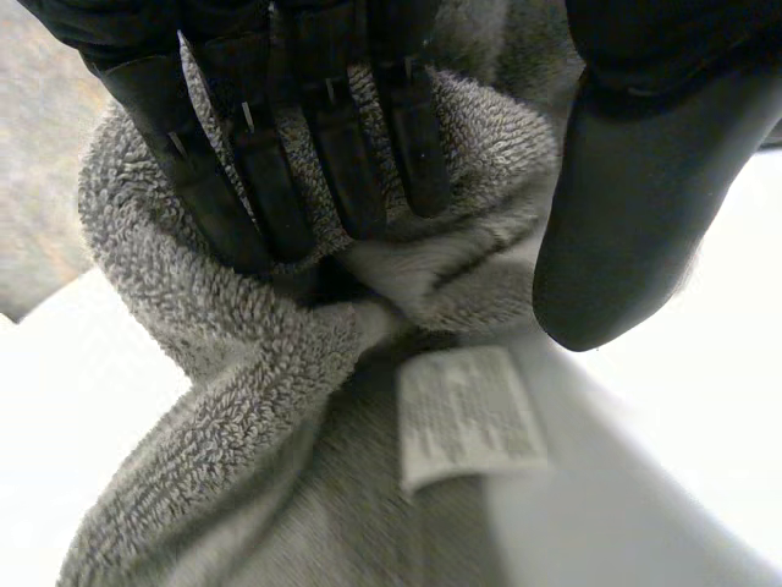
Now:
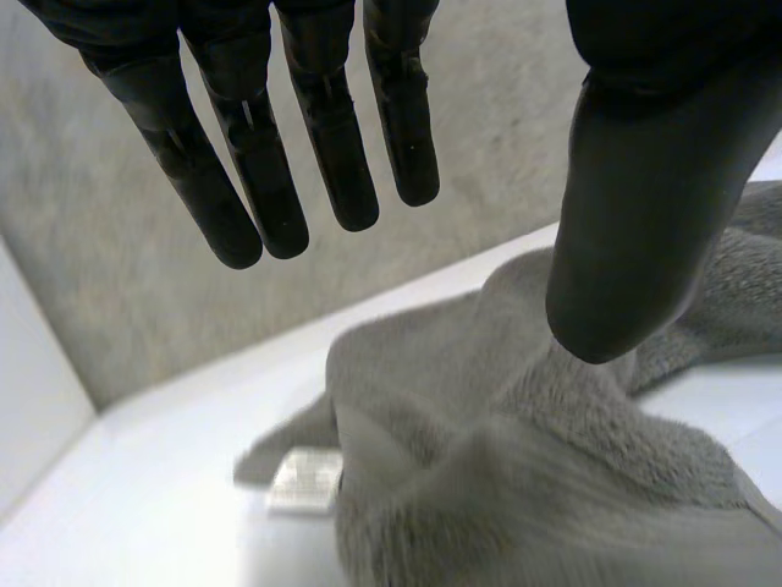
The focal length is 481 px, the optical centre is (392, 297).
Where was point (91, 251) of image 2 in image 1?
out of view
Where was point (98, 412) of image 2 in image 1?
[15, 321]
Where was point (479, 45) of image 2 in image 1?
out of view
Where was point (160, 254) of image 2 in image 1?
[15, 137]
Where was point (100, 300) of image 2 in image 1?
out of view
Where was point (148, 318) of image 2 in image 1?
[31, 213]
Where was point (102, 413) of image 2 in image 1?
[19, 322]
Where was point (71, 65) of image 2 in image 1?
out of view
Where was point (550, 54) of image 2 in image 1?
out of view
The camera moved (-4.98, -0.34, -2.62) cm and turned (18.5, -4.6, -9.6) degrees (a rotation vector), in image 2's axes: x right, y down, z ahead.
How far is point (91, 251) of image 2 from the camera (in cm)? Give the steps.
Same point in image 1: out of view, so can't triangulate
Estimated depth ~ 60.5 cm
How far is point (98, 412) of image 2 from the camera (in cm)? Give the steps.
Same point in image 1: (15, 321)
Lens distortion: small
With the camera's turn undone = (15, 321) rotated by (-18.5, 4.6, 9.6) degrees = (46, 416)
Disparity in x = 46 - 98 = -52 px
Pixels from centre = 46 - 392 = -346 px
Depth = (focal length * move right - pixels from centre * move ahead) / disparity = (481 * (-4.98) - (-346) * (-2.62)) / (-52) = (-2395.38 - 906.52) / (-52) = -3301.9 / (-52) = 63.5 cm
